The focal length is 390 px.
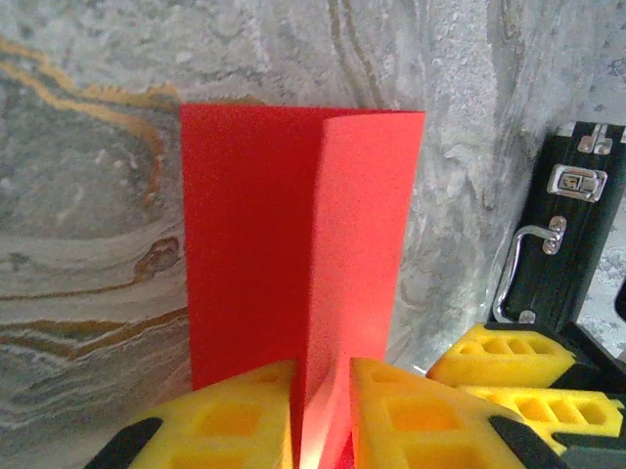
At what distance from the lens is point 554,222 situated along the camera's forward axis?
34.7 centimetres

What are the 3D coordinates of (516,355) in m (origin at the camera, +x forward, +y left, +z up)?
(0.168, -0.088, -0.053)

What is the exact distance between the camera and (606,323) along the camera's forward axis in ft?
1.916

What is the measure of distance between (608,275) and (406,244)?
0.580m

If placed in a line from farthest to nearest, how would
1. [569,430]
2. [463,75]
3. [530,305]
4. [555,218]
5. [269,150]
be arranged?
[530,305] > [555,218] > [463,75] > [569,430] > [269,150]

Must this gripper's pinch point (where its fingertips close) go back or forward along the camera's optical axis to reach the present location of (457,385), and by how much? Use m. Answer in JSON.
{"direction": "forward", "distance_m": 0.072}

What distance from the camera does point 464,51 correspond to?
15.6 cm

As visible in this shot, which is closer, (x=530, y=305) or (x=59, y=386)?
(x=59, y=386)

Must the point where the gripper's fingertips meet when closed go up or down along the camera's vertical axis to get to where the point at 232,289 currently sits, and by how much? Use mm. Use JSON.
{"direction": "up", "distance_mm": 24}

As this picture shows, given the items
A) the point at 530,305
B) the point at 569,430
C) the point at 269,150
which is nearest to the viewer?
the point at 269,150

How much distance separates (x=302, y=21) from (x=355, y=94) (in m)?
0.028

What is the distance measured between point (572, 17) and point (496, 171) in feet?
0.535

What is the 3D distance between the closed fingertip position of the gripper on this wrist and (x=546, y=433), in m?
0.094

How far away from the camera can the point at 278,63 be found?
8.2 cm

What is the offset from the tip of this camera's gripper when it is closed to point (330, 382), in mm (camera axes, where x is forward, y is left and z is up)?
(3, -2, -2)

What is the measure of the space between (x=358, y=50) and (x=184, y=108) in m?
0.057

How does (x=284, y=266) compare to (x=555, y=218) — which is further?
(x=555, y=218)

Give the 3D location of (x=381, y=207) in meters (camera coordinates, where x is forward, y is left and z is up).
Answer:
(0.107, -0.018, 0.008)

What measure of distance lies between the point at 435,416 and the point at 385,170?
0.060 m

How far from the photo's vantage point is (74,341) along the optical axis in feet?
0.212

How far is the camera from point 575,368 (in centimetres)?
16.8

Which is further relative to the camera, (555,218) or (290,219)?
(555,218)

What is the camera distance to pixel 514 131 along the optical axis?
0.258m

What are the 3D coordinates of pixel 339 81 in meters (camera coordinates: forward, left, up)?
(0.100, -0.006, 0.040)

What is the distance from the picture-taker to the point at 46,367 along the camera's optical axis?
0.204ft

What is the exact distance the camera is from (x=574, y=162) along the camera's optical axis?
333 mm
